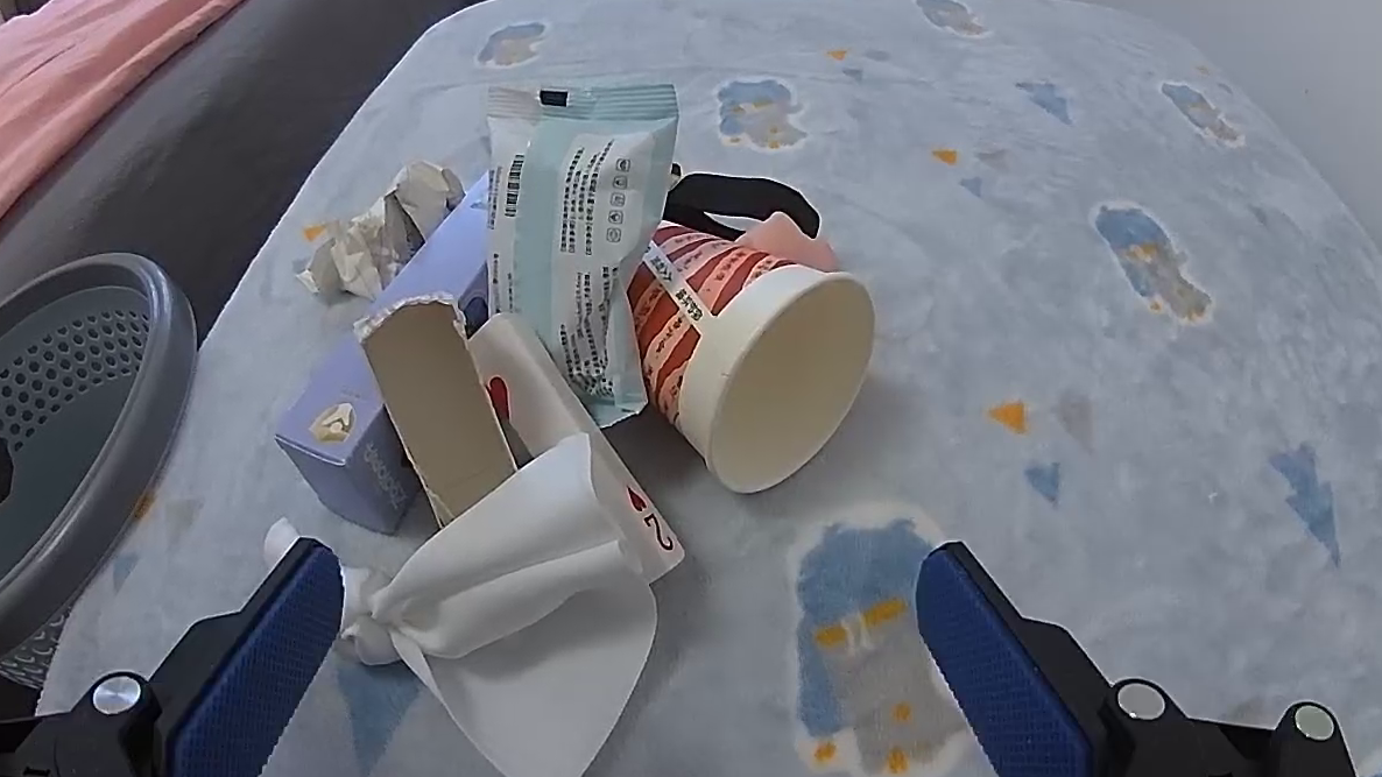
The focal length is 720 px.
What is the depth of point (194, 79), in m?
0.555
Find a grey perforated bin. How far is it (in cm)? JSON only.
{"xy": [83, 368], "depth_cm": 38.3}
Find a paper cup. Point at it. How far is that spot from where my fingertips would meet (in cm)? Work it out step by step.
Where the fingertips would meet: at (638, 544), depth ≈ 12.9 cm
Paper cup: at (756, 347), depth ≈ 18.7 cm
Ahead = object depth - fingertip depth = 18.7 - 12.9 = 5.8 cm
Right of the fingertips ≈ 3.2 cm
Down from the fingertips ≈ -3.6 cm
Straight-line distance = √(ahead² + right² + down²) = √(5.8² + 3.2² + (-3.6)²) = 7.5 cm
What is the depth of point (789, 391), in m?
0.211
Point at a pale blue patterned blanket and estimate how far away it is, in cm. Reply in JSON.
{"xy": [1151, 373], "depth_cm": 23.6}
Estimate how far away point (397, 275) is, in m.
0.275
